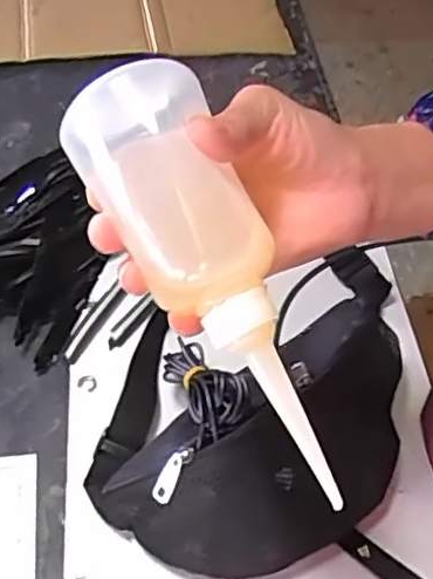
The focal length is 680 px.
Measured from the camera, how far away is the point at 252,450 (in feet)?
1.51

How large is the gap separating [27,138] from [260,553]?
520 millimetres

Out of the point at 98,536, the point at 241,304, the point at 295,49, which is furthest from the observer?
the point at 295,49

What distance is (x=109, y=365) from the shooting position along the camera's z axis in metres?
0.60

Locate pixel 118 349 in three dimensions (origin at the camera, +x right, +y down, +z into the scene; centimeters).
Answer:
(-8.8, 5.4, 61.1)

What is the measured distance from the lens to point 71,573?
0.50 m

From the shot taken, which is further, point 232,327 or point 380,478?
point 380,478

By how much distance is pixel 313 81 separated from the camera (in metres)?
0.87

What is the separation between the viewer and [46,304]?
63.3cm

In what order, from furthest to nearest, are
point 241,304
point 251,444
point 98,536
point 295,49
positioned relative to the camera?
point 295,49 > point 98,536 > point 251,444 > point 241,304

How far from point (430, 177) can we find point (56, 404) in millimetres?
384

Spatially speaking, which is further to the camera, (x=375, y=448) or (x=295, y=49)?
(x=295, y=49)

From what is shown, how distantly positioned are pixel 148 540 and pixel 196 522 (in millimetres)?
43

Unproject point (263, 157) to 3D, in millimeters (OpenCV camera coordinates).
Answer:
(21, -59, 298)

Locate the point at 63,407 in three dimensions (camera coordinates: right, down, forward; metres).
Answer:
(-0.131, 0.101, 0.585)

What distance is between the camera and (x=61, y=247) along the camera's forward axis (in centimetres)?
65.1

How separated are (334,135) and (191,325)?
10.8cm

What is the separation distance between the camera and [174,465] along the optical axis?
46.5cm

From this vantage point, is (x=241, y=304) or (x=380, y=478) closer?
(x=241, y=304)

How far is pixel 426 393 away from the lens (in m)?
0.61

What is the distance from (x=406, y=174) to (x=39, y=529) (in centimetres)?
38.4

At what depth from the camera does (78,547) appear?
50.8 cm

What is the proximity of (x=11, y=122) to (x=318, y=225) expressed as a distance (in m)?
0.58
